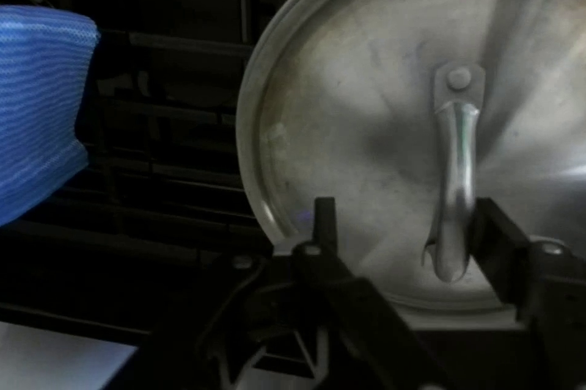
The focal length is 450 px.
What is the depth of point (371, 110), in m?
0.195
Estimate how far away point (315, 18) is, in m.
0.181
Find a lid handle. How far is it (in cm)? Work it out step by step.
Position in the image: (459, 164)
Edge pixels: (444, 281), (461, 63)
Apparent size = sqrt((461 - 444)^2 + (281 - 63)^2) = 219 px
True size ≈ 8.7 cm
Depth = focal length * true size / apparent size = 450 * 8.7 / 219 = 17.9 cm
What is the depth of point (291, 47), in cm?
18.9
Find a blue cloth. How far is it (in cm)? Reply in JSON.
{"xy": [2, 115], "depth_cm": 26.8}
